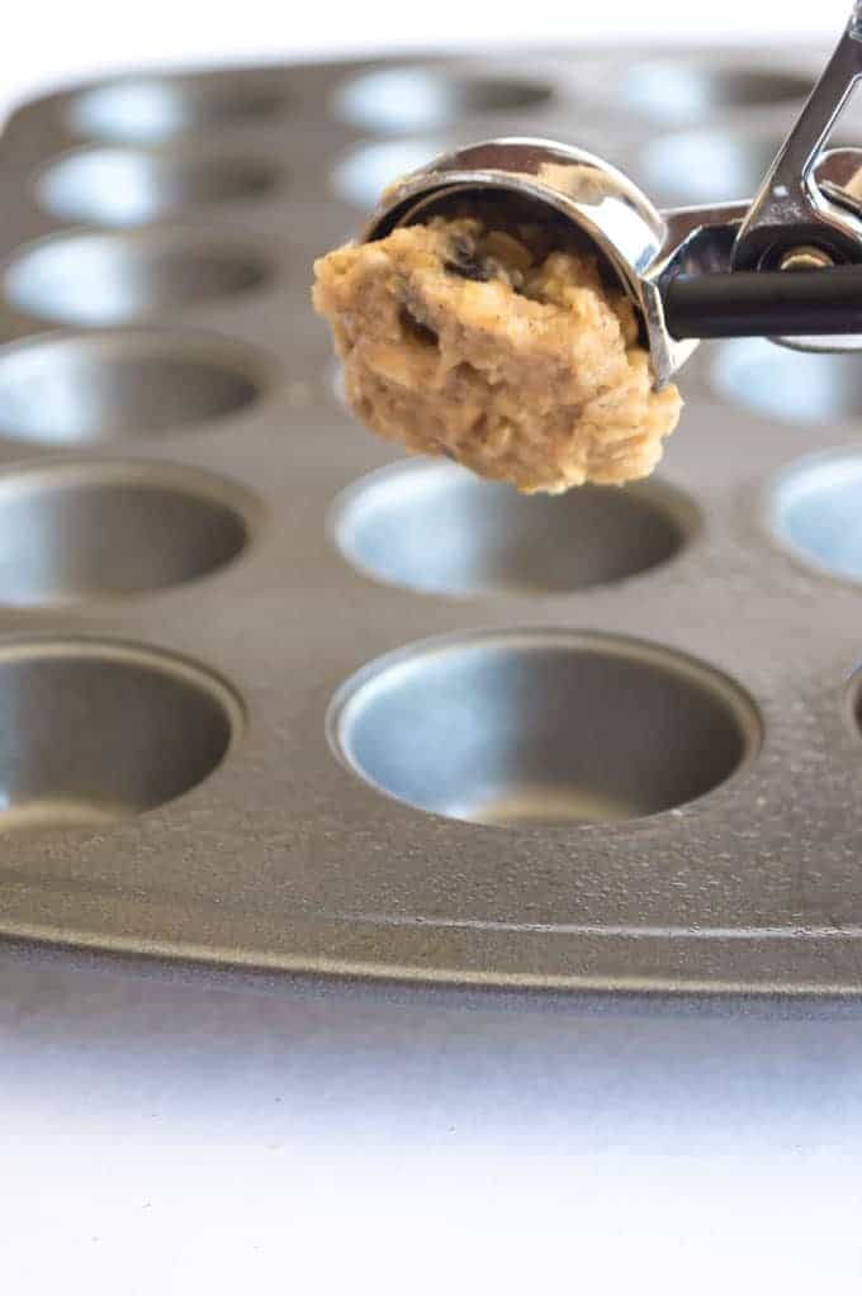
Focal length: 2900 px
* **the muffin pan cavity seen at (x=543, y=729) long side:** 4.8cm
